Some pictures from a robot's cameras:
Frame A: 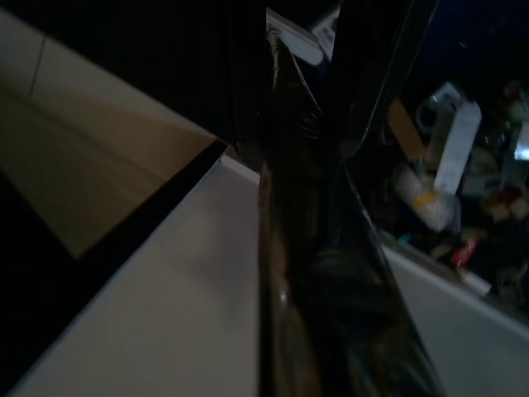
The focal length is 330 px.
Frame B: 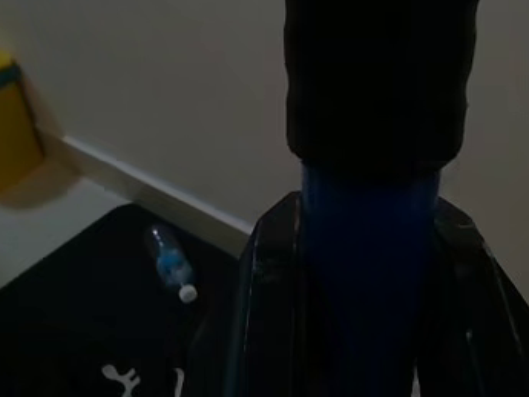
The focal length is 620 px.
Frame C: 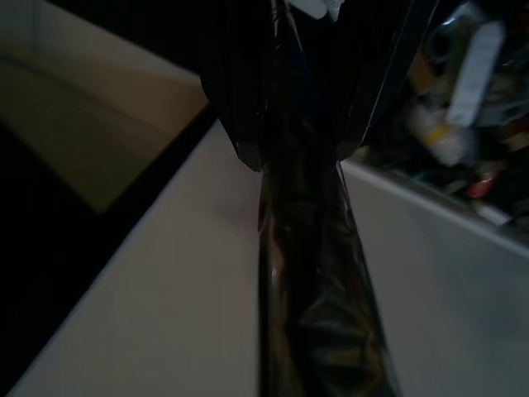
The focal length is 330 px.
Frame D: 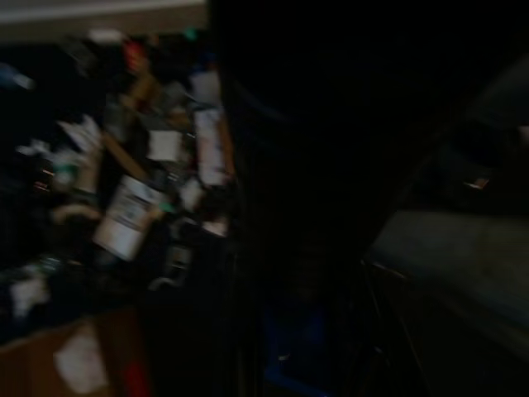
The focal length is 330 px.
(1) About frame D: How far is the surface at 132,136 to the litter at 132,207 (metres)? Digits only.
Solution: 0.151
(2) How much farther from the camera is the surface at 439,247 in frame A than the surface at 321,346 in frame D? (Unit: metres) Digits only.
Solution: 0.609
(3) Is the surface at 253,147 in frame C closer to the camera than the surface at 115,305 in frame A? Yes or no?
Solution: yes
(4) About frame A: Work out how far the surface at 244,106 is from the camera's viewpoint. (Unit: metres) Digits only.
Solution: 0.074
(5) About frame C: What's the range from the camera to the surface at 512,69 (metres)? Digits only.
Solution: 0.564
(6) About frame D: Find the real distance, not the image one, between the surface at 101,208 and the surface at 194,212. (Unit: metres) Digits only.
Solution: 0.210
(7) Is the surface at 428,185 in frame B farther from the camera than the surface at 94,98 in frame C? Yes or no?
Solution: no
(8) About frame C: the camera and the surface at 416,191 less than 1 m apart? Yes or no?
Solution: yes
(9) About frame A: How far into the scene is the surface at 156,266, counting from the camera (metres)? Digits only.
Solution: 0.318
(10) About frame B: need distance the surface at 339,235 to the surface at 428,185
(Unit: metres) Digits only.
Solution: 0.012
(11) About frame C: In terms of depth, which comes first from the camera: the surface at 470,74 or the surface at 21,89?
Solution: surface at 470,74
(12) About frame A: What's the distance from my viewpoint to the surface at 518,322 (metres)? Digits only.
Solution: 0.660
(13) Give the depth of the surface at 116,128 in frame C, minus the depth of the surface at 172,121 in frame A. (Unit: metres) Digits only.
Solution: 0.110
